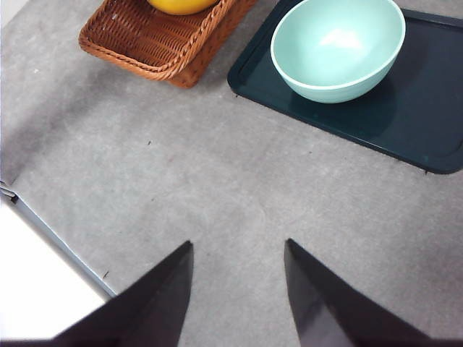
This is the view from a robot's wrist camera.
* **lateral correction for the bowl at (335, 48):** Right.
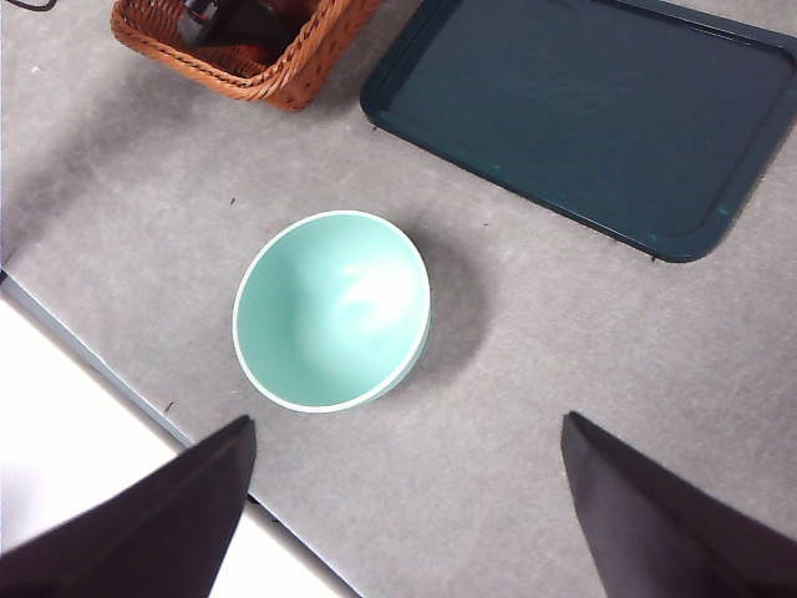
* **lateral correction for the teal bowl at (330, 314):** Left.
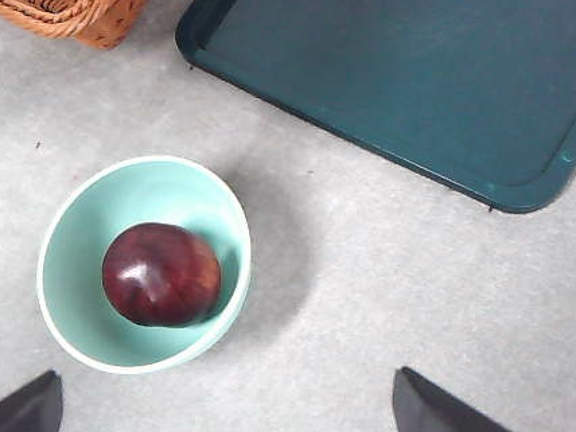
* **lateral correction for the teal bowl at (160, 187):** Left.
